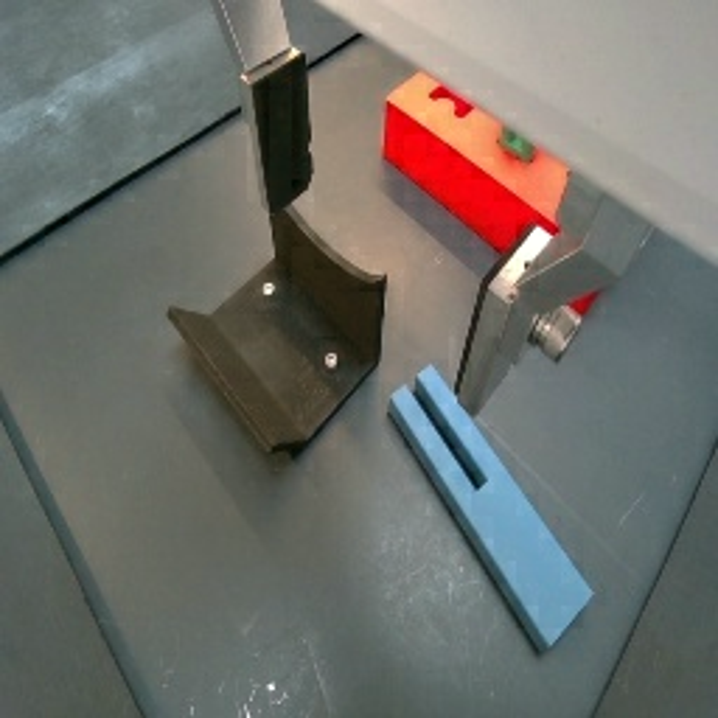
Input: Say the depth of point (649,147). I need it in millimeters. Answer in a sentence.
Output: The camera sees point (649,147) at a depth of 61 millimeters.
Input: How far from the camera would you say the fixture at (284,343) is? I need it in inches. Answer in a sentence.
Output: The distance from the camera to the fixture at (284,343) is 14 inches.
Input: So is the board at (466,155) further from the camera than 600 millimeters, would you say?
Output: Nope.
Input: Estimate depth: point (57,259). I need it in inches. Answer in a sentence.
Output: The depth of point (57,259) is 15 inches.
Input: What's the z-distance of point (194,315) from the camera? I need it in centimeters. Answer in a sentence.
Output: Point (194,315) sits 34 centimeters from the camera.
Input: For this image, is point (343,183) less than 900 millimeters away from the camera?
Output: Yep.
